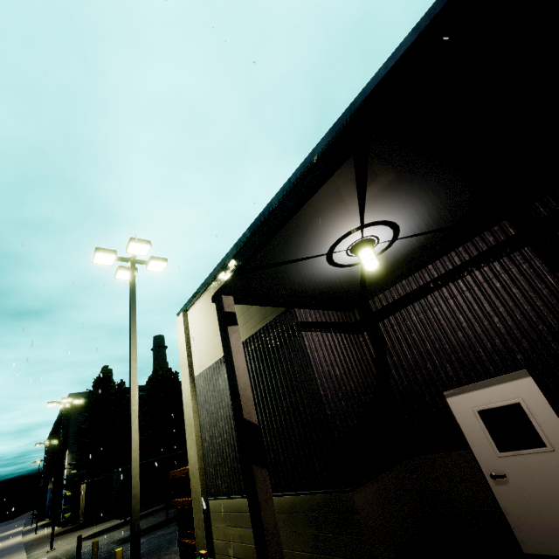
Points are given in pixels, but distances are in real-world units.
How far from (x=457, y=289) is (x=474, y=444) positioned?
9.38 feet

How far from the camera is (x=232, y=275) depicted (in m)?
4.48

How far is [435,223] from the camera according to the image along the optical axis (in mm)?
4535

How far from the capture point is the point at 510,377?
16.0 feet

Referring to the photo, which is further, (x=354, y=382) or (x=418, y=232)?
(x=354, y=382)

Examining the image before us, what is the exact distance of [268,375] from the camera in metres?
6.62

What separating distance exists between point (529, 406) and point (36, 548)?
117ft

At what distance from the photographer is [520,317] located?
4.79 meters

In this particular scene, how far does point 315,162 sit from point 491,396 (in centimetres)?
570

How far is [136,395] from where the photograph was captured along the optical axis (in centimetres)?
825

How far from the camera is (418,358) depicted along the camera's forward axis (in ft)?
19.6

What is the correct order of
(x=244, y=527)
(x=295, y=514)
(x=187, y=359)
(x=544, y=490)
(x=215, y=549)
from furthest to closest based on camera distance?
(x=187, y=359)
(x=215, y=549)
(x=244, y=527)
(x=295, y=514)
(x=544, y=490)

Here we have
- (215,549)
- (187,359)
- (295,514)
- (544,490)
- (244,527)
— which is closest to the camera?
(544,490)

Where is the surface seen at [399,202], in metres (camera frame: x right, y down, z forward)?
(1.63, -1.05, 3.80)

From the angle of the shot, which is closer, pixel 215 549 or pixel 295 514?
pixel 295 514

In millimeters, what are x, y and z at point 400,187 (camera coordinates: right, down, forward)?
(1528, -1164, 3531)

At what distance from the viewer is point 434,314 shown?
5.84 metres

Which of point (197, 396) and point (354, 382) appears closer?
point (354, 382)

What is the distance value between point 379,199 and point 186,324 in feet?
29.0

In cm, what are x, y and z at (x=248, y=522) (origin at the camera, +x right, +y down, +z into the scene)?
(-73, 571, 656)

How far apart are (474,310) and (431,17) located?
16.3 ft

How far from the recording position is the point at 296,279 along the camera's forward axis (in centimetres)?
498

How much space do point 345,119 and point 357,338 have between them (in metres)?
4.94
